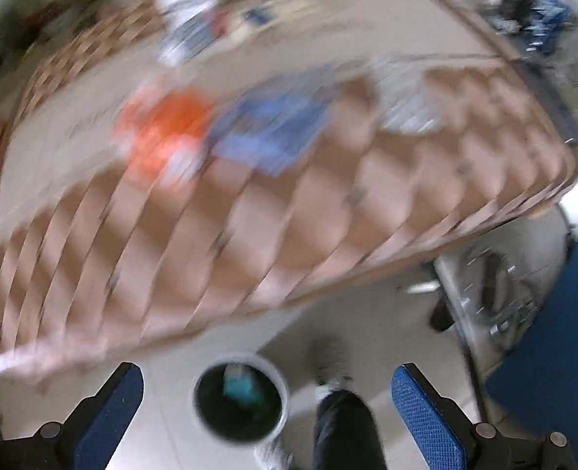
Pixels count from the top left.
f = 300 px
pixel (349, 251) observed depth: 27.1 cm
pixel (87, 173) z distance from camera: 31.9 cm
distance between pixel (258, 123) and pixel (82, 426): 28.2 cm
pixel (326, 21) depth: 36.3 cm
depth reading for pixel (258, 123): 28.6 cm
